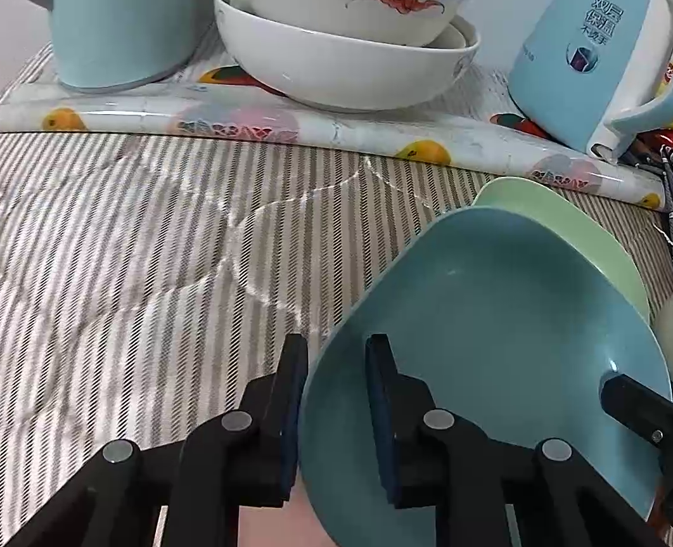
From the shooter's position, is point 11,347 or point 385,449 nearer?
point 385,449

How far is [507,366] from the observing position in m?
0.142

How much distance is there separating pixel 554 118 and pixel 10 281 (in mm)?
421

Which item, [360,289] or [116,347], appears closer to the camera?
[116,347]

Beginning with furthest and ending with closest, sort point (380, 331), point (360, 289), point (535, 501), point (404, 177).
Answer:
1. point (404, 177)
2. point (360, 289)
3. point (380, 331)
4. point (535, 501)

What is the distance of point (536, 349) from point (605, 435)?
53 millimetres

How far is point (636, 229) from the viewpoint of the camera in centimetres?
27.7

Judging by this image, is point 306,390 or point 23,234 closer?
point 306,390

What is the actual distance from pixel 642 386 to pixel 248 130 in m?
0.246

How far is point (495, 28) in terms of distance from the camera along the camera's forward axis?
33.6 cm

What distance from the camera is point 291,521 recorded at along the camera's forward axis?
0.131 m

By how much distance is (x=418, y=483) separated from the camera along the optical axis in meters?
0.069

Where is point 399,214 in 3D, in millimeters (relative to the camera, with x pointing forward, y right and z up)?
(228, 37, 35)

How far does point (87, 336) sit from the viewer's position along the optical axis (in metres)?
0.156

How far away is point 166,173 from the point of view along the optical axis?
212 millimetres

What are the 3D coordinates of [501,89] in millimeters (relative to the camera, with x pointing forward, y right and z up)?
(342, 171, 187)

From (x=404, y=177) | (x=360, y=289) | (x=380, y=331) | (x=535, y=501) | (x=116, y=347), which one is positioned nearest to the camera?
(x=535, y=501)

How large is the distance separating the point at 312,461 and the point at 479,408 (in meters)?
0.070

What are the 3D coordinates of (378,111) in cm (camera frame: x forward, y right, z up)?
(24.9, 2.9, 11.0)

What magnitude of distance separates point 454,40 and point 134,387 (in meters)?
0.295

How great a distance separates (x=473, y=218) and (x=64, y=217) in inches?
8.40

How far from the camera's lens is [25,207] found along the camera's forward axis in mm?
180

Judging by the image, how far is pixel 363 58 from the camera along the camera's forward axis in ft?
0.601
